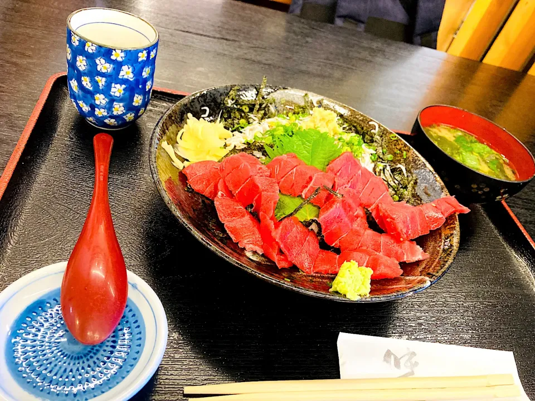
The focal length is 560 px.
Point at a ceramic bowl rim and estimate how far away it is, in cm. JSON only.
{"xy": [267, 277], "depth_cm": 37.0}
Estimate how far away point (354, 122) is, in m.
0.556
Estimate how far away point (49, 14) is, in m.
0.633
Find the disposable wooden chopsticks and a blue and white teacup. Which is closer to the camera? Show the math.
Disposable wooden chopsticks: at (353, 385), depth ≈ 33.7 cm
Blue and white teacup: at (110, 65), depth ≈ 43.8 cm
Depths: 33.7 < 43.8
Closer: disposable wooden chopsticks
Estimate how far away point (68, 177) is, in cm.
44.3
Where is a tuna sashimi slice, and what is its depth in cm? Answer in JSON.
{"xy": [373, 263], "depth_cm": 40.9}
